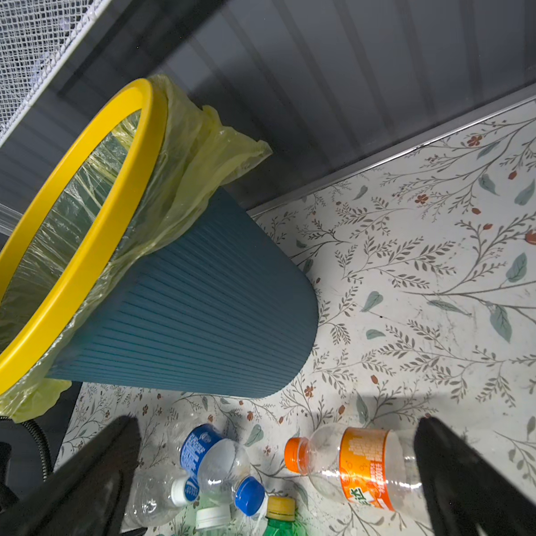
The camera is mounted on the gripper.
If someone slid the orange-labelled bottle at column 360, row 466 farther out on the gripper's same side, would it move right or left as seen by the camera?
Right
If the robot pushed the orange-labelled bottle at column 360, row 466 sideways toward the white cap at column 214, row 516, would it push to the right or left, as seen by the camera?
Left
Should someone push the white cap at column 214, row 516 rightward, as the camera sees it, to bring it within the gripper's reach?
Yes
